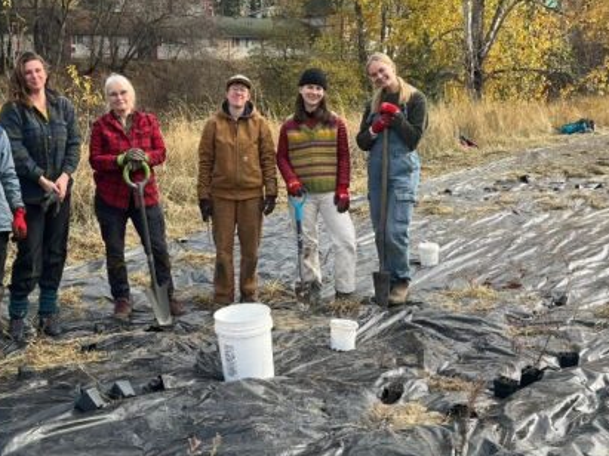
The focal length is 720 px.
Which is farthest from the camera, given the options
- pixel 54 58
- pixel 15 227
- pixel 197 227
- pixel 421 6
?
pixel 54 58

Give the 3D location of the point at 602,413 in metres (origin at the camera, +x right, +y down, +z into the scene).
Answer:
(1.07, 0.68, 2.76)

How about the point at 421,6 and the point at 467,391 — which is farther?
the point at 421,6

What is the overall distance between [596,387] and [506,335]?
2.29 feet

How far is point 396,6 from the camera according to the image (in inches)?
953

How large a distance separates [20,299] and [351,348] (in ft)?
6.03

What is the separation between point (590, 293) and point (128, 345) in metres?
2.70

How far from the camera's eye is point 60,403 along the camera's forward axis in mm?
2859

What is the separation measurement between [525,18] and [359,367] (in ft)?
59.8

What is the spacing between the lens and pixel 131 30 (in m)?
30.7

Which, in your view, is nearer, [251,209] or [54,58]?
[251,209]

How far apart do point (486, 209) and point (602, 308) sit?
269cm

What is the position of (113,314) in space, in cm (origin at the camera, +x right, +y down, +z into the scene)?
(-115, 52, 421)

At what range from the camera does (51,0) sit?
28980mm

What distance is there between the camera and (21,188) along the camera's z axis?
375 centimetres

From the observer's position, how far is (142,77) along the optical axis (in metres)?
30.0

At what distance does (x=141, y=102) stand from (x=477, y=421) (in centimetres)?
2584

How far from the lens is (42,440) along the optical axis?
8.32 ft

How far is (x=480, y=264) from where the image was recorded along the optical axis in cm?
522

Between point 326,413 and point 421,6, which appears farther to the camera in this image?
point 421,6

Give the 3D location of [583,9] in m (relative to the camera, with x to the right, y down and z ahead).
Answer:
(7.05, -5.59, 19.58)

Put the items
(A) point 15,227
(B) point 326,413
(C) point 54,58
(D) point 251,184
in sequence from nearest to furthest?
(B) point 326,413 → (A) point 15,227 → (D) point 251,184 → (C) point 54,58

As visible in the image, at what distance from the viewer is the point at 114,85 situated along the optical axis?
155 inches
